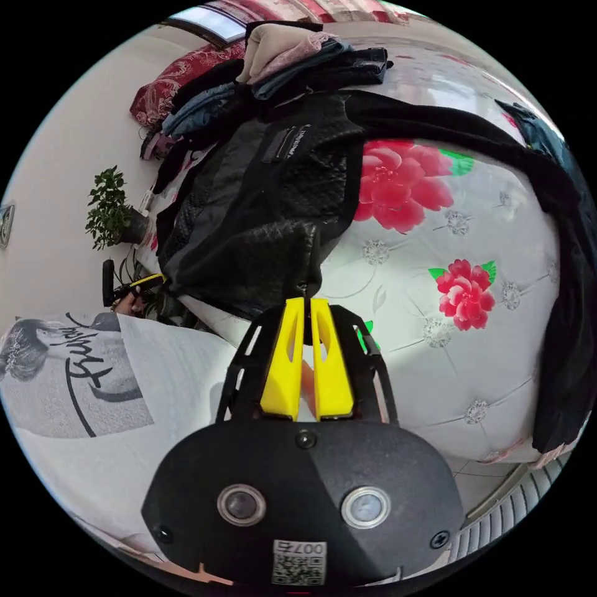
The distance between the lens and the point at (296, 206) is 11.5 inches.
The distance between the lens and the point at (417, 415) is 7.2 inches.
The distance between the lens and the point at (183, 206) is 18.2 inches.
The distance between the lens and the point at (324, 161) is 10.4 inches.
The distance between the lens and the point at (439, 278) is 7.5 inches.
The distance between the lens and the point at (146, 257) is 31.0 inches.
